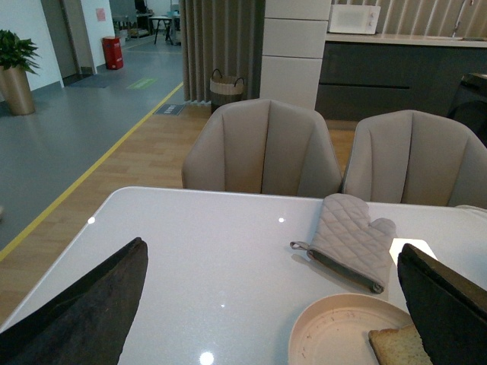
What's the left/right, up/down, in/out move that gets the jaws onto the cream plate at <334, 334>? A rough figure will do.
right: 0.12 m; down: 0.34 m; forward: 0.19 m
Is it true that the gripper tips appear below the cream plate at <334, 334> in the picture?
no
